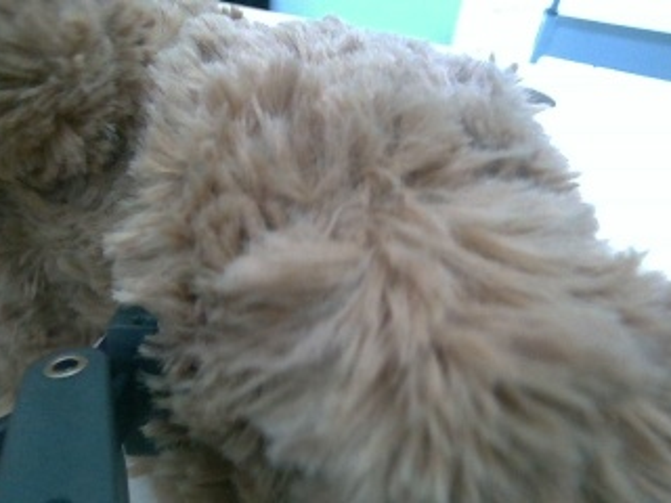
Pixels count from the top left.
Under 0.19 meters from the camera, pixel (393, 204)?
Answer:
Yes
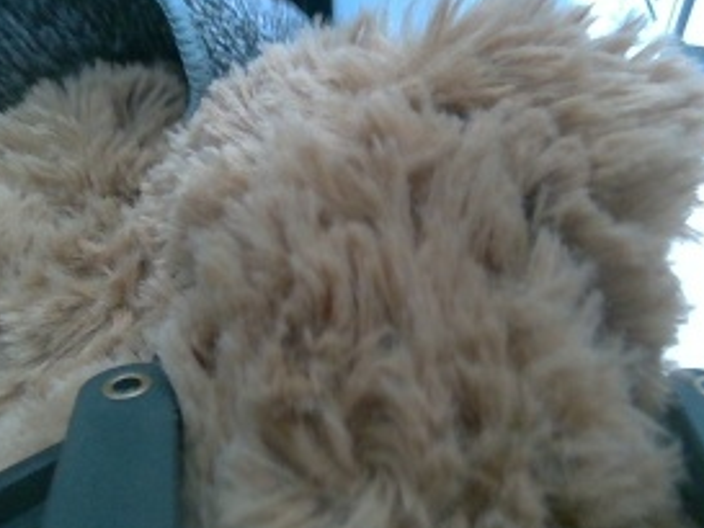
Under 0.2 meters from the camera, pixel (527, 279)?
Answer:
Yes
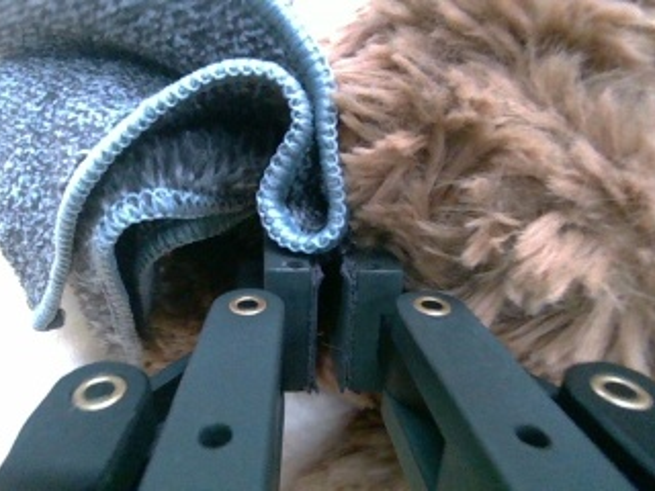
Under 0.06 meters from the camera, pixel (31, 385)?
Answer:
No
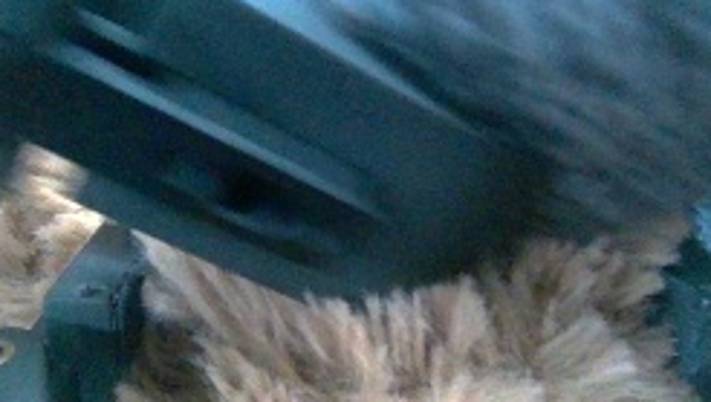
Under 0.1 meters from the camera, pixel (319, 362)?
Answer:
Yes
